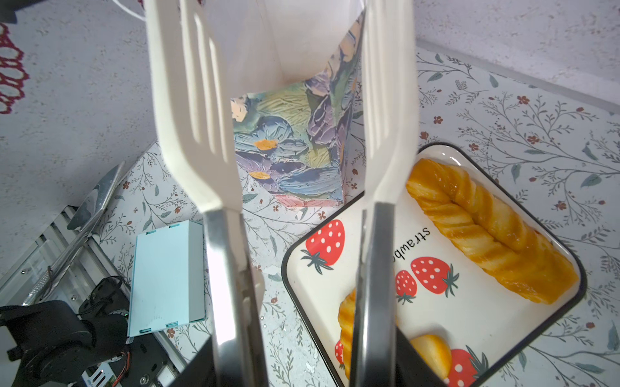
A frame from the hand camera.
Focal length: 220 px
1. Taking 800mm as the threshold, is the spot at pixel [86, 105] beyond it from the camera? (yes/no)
no
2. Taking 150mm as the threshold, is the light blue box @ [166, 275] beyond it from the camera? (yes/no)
yes
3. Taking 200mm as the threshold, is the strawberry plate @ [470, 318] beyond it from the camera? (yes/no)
yes
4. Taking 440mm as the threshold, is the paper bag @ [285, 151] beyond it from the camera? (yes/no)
no
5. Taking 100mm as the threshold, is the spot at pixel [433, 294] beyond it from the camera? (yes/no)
yes
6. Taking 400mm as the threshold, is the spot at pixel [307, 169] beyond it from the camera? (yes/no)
no
